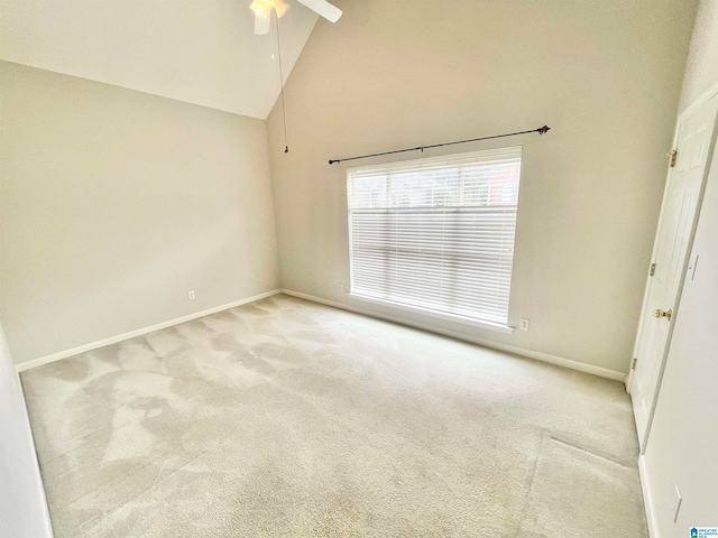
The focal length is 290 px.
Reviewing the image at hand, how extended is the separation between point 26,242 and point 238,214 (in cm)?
211

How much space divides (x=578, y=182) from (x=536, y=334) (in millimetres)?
1348

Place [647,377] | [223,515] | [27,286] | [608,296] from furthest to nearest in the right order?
[27,286] → [608,296] → [647,377] → [223,515]

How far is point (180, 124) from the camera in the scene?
3.52 metres

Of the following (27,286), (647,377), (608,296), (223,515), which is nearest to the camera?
(223,515)

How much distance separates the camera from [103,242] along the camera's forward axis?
3.13 metres

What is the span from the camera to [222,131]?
12.8ft

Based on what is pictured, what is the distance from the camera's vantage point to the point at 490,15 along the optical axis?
241cm

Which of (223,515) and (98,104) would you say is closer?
(223,515)

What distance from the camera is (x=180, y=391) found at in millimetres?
2354

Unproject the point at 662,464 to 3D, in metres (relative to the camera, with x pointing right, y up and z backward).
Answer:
(1.36, -0.88, -1.30)

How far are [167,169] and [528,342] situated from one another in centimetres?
439

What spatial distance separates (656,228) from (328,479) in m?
2.72

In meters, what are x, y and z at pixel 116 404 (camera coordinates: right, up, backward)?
(-1.86, -1.04, -2.22)

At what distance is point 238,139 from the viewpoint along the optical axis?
4.09 metres

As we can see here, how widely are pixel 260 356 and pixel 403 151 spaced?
2.59 meters

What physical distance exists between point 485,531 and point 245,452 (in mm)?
1337

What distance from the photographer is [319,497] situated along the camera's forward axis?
4.82 ft

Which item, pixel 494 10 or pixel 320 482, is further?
pixel 494 10

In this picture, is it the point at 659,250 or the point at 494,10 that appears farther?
the point at 494,10

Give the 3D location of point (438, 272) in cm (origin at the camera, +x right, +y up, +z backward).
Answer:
(87, -4, -321)

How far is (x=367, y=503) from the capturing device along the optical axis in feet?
4.70

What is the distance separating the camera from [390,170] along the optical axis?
3314 mm
